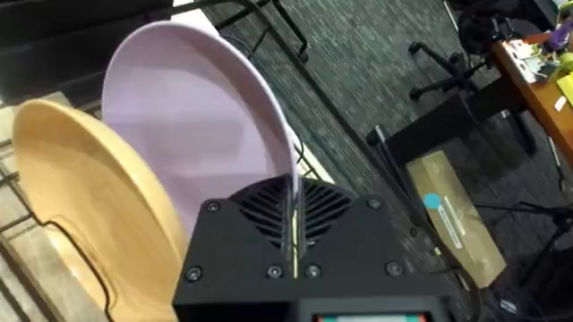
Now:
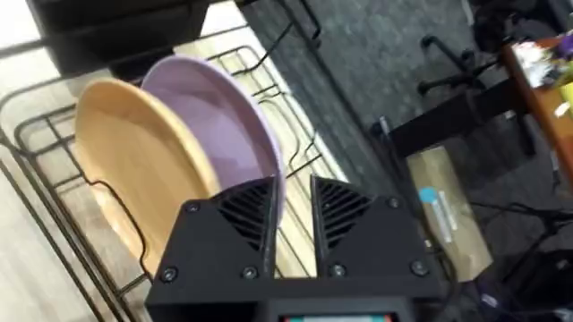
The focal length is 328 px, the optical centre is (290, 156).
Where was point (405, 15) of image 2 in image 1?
[389, 24]
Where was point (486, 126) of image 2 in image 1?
[483, 127]
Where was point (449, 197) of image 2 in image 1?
[454, 201]
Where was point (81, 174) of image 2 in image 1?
[30, 215]
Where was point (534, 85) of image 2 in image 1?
[529, 80]
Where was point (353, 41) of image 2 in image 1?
[340, 53]
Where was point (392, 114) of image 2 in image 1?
[387, 122]
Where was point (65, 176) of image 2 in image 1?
[14, 218]
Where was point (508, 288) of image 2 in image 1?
[525, 292]
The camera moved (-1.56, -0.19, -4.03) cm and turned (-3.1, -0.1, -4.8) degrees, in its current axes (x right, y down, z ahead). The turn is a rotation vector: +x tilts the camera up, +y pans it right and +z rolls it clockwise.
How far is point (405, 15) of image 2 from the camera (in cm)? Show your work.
Match in image 1: (389, 24)
Lens distortion: small
With the camera's turn undone = (389, 24) rotated by (3.1, 0.1, 4.8) degrees = (404, 12)
Parallax in y = 12 - 15 = -3 px, too small to triangulate
Depth ~ 212.2 cm
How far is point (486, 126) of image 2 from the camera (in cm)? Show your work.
Match in image 1: (483, 127)
Lens distortion: small
With the camera's turn undone = (483, 127) rotated by (3.1, 0.1, 4.8) degrees = (487, 125)
Parallax in x = 487 - 486 = 1 px, too small to triangulate
Depth ~ 227.4 cm
